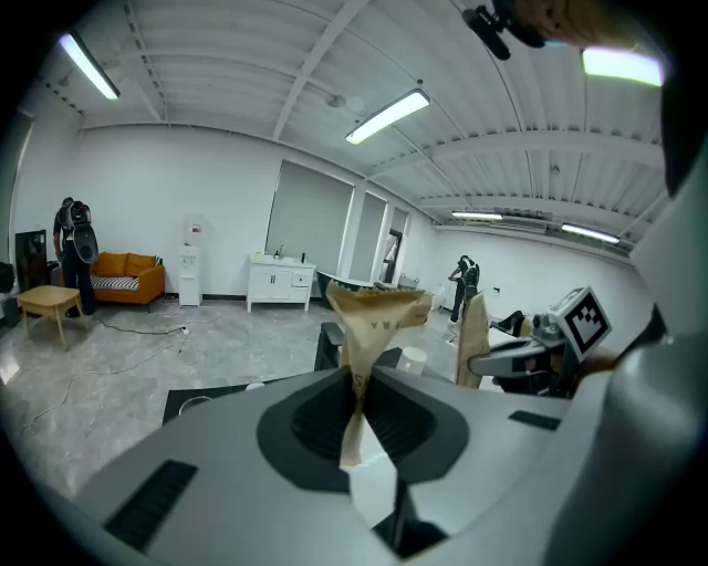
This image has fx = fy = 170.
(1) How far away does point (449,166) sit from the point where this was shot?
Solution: The depth is 218 centimetres.
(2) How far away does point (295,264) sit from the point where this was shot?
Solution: The depth is 246 centimetres.
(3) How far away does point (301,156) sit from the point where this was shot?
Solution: The depth is 248 centimetres.
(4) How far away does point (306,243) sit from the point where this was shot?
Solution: The depth is 306 centimetres.
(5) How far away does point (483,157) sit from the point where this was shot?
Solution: The depth is 165 centimetres.
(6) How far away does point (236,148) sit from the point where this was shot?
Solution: The depth is 186 centimetres.
